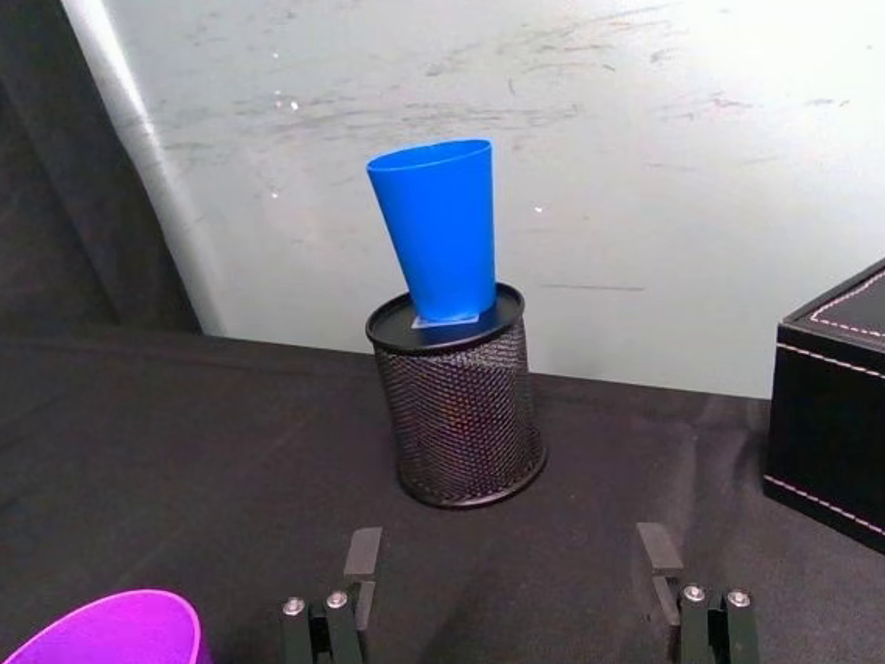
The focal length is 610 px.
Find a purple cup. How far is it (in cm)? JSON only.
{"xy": [125, 658], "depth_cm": 19.9}
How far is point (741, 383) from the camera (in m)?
0.644
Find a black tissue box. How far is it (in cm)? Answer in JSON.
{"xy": [867, 383], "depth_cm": 23.5}
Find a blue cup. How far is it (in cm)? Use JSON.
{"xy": [431, 188], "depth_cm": 27.6}
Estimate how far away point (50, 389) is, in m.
0.559
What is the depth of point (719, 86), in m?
0.523
